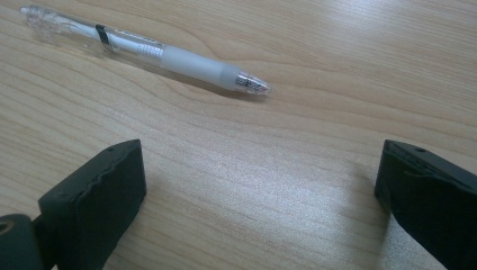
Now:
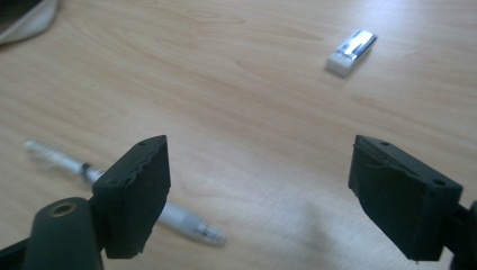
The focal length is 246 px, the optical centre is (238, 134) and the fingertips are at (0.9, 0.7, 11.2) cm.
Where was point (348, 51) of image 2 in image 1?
out of view
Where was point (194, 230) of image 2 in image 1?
[235, 82]
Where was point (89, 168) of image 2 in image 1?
[105, 29]
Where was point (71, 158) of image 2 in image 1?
[80, 20]
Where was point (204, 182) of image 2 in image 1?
[237, 48]
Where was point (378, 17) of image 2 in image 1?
out of view
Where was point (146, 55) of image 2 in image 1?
out of view
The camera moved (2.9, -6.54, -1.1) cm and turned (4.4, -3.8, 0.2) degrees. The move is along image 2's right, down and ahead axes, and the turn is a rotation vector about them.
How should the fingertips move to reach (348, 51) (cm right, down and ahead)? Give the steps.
Same point in image 1: out of view, so can't triangulate
Estimated depth ≈ 18.0 cm
Right of the camera ≈ 8.2 cm
Down from the camera ≈ -6.1 cm
Offset = (right, down, depth) − fingertips = (8.2, -6.1, 18.0) − (0.9, 0.7, 11.2) = (7.3, -6.8, 6.8) cm
If I closed now, would that point be between the fingertips? no
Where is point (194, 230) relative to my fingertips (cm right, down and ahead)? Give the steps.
Same point in image 1: (235, 82)
Lens distortion: small
Without the rotation = (235, 82) rotated by (-4.4, 3.8, -0.2) degrees = (251, 101)
Parallax in y = 101 − 230 = -129 px
Pixels from centre = 101 − 134 = -33 px
Depth = (focal length × move down − pixels from centre × move ahead) ÷ parallax = (246 × (-6.54) − (-33) × (-1.1)) ÷ (-129) = (-1608.84 − 36.3) ÷ (-129) = -1645.14 ÷ (-129) = 12.8 cm
Right of the camera = (x − centre x) × depth ÷ focal length = (194 − 238) × 12.8 ÷ 246 = -2.3 cm
Down from the camera = (y − centre y) × depth ÷ focal length = (230 − 134) × 12.8 ÷ 246 = 5.0 cm
Offset = (right, down, depth) − fingertips = (-2.3, 5.0, 12.8) − (0.9, 0.7, 11.2) = (-3.2, 4.3, 1.6) cm
If I closed now, would that point be between the fingertips? no
